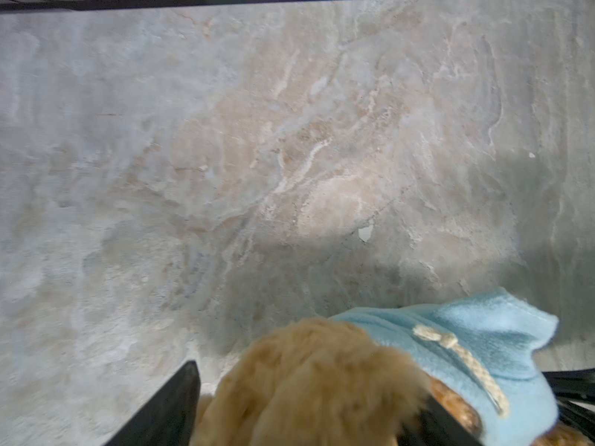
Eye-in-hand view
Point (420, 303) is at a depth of 26.5 centimeters.
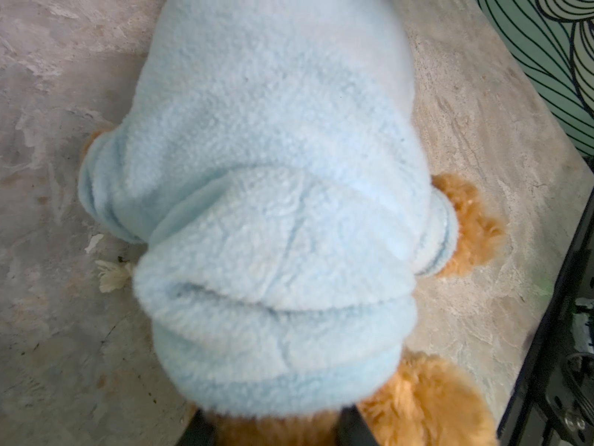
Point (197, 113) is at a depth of 6.7 centimeters.
